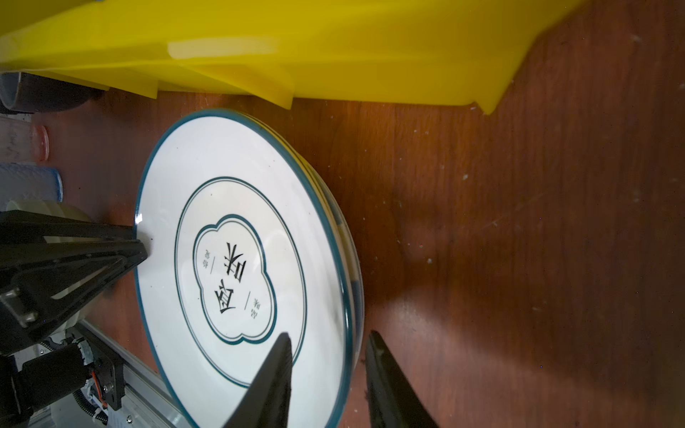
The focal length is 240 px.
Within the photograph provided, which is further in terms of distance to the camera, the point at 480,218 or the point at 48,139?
the point at 48,139

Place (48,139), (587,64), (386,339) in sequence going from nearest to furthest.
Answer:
(587,64)
(386,339)
(48,139)

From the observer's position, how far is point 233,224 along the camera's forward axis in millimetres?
159

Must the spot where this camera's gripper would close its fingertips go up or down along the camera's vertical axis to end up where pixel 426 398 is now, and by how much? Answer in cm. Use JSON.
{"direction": "down", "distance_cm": 4.5}

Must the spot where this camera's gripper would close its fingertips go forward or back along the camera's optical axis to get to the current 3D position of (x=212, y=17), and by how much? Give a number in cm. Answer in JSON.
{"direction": "back", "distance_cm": 4.5}

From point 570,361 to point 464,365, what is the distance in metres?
0.040

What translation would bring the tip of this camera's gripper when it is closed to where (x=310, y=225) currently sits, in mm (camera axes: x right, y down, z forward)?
(-8, -43, 21)

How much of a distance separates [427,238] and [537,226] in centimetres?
4.4

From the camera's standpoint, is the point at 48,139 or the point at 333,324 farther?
the point at 48,139

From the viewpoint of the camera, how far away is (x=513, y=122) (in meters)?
0.102

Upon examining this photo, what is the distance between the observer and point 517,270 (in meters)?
0.105

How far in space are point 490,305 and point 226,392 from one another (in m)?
0.179

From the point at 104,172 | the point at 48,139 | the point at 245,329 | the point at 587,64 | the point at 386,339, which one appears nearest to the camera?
the point at 587,64

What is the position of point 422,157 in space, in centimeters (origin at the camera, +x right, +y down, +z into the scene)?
(4.7, -2.4, 12.0)

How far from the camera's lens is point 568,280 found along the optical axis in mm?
97

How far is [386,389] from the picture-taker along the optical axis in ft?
0.234

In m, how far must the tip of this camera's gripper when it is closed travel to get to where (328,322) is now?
0.020

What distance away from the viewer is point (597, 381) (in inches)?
3.75

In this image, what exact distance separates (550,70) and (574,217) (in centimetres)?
5.5

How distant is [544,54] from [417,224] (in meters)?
0.082

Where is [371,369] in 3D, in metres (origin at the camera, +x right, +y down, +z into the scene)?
(0.016, 0.057, 0.090)

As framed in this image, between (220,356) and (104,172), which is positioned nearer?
(220,356)

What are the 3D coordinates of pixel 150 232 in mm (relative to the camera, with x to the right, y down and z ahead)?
(-146, 18, 198)

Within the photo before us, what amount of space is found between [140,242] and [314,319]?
166 millimetres

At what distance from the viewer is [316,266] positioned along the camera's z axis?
119 millimetres

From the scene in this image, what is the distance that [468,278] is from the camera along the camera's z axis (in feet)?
0.375

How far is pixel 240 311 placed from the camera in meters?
0.162
